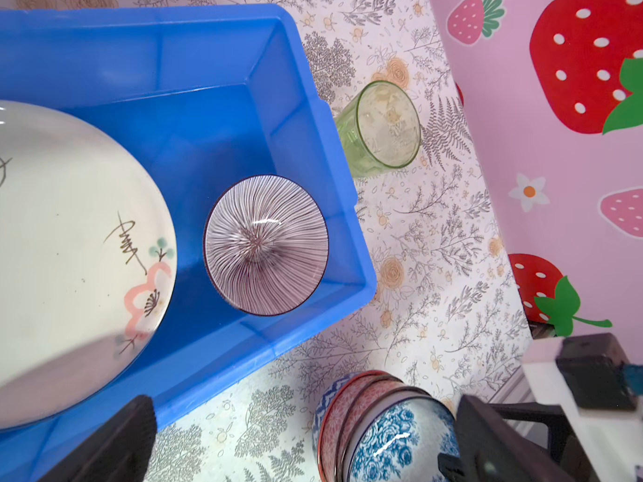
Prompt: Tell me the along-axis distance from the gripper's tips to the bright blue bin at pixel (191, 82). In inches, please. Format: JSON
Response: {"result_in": 10.4}

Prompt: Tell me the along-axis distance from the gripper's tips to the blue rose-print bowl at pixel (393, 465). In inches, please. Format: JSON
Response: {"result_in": 4.7}

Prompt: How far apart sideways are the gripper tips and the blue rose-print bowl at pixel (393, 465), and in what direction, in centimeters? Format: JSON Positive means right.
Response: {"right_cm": 8.8}

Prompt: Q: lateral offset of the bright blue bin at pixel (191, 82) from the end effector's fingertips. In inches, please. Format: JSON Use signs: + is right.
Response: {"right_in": -4.2}

